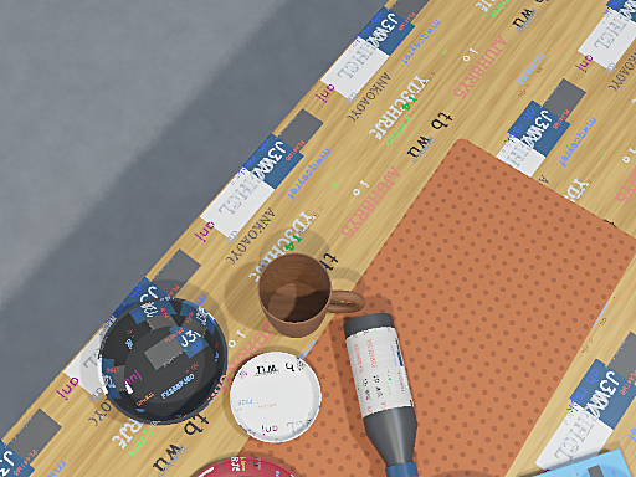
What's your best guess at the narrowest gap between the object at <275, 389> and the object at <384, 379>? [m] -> Roughly 0.034 meters.
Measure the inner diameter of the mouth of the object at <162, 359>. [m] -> Roughly 0.117 meters.
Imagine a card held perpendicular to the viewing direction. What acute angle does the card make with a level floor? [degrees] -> Roughly 21 deg.
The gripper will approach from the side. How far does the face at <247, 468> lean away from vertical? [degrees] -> Roughly 61 deg.
